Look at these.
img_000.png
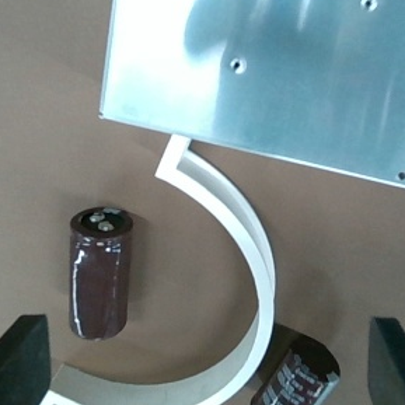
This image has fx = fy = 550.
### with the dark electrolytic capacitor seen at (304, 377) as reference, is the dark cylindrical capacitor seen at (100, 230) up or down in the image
Up.

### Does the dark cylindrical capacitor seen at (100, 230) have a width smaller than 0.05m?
Yes.

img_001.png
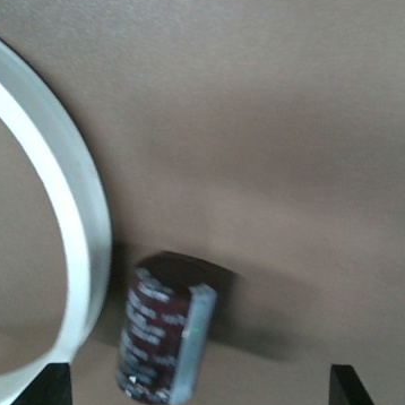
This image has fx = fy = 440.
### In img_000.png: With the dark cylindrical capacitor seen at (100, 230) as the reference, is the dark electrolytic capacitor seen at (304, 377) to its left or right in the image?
Right.

